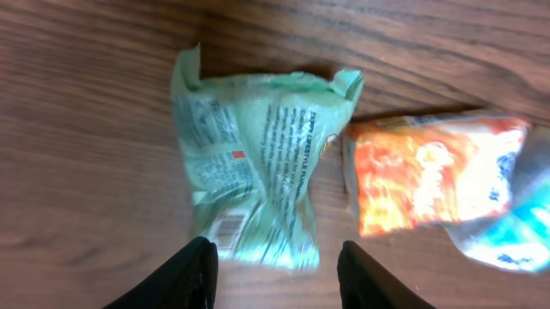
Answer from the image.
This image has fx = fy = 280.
Operator: If fog creeps into the image from the top edge, which of the barcode at (226, 228) or the teal packet at (260, 121) is swallowed first?
[A] the barcode
[B] the teal packet
Robot: [B] the teal packet
Operator: If this were one lens of a stereo pair, which would show the smaller disparity between left and right images: the barcode at (226, 228) or the teal packet at (260, 121)?
[A] the teal packet
[B] the barcode
Robot: [B] the barcode
